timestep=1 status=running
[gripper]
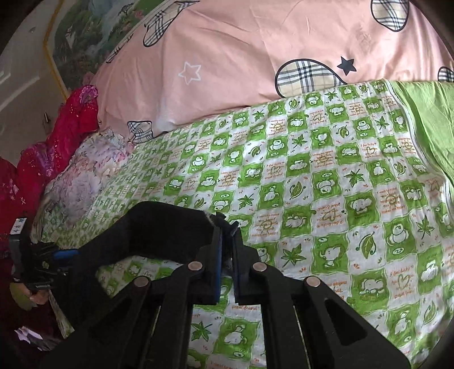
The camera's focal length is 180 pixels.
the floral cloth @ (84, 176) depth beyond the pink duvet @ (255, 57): 216 millimeters
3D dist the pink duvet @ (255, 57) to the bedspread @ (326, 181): 282 millimeters
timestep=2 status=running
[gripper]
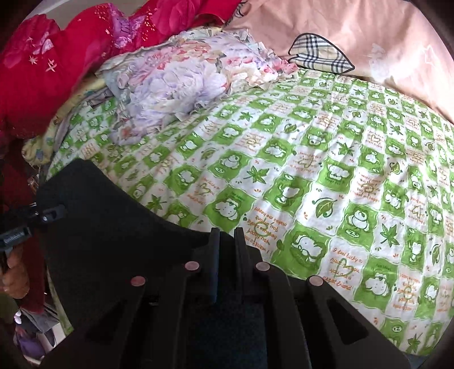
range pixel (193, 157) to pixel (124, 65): 274 millimeters
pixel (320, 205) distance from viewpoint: 141 millimeters
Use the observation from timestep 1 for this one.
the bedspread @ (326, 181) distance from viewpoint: 193 millimeters
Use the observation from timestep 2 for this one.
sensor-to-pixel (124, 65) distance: 249 millimeters
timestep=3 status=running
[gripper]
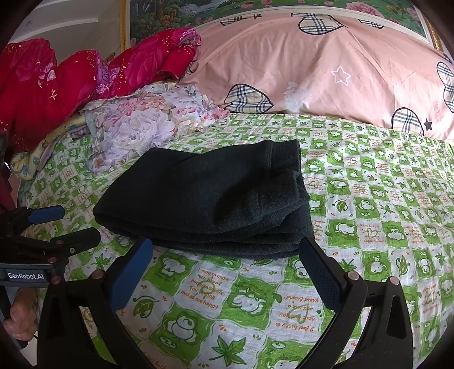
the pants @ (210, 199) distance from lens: 148 millimeters
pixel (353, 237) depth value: 143 millimeters
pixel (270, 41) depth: 358 millimeters
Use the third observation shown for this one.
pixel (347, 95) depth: 324 millimeters
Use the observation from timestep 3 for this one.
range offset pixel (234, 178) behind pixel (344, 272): 95 millimeters
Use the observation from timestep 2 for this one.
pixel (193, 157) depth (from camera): 221 millimeters
